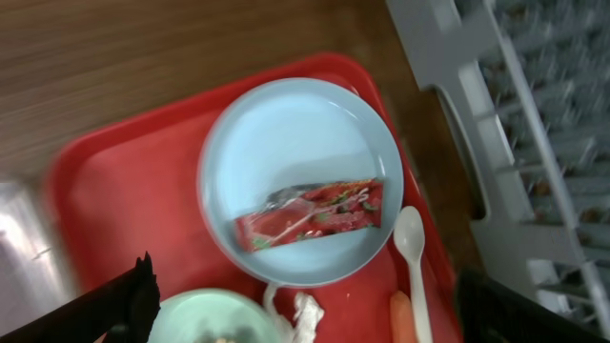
Q: Would lifting the orange carrot straight up in the picture leave it on the right side of the image?
A: yes
Q: Quick one, camera's view: which side of the orange carrot is farther from the gripper, left or right?
A: right
